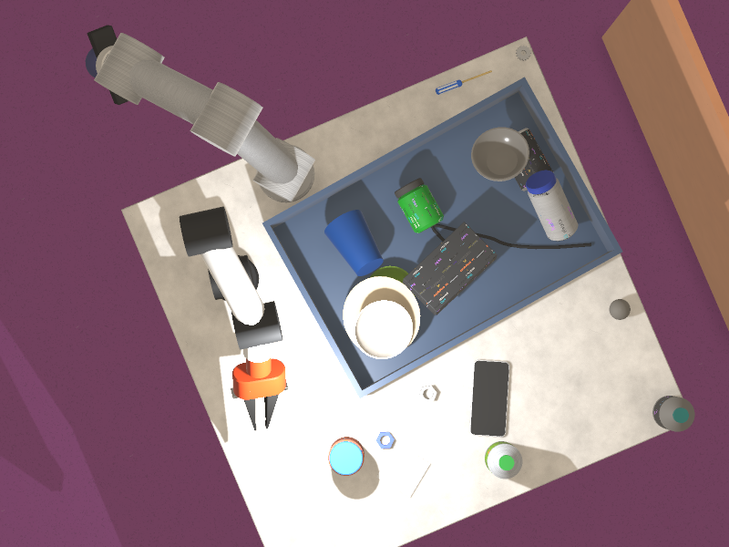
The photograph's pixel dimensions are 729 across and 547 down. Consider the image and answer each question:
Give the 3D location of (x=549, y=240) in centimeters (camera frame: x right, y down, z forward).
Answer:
(38.0, -6.8, 410.9)

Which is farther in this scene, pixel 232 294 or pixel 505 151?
pixel 505 151

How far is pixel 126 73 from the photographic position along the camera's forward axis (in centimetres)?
353.2

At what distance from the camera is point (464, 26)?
4928 mm

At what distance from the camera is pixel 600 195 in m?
4.92

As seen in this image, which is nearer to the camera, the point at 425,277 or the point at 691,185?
the point at 425,277

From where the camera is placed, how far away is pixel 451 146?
411.5 cm

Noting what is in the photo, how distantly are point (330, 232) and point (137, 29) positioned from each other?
114.1cm

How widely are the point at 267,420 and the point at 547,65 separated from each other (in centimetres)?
147.4

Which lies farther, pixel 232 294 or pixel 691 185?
pixel 691 185

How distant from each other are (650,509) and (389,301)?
121.3cm

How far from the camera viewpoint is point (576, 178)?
4.00 meters

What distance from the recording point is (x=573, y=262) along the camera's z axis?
410.7 cm

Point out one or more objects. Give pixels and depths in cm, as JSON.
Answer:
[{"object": "bottle", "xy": [673, 413], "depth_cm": 394.6}, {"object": "cup", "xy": [354, 242], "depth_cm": 401.5}]

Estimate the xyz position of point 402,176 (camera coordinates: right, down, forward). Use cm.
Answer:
(7.8, -19.9, 411.3)

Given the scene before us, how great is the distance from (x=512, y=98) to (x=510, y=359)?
53.7 centimetres

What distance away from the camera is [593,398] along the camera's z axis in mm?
4102

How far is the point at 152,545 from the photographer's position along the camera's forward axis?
4.89m
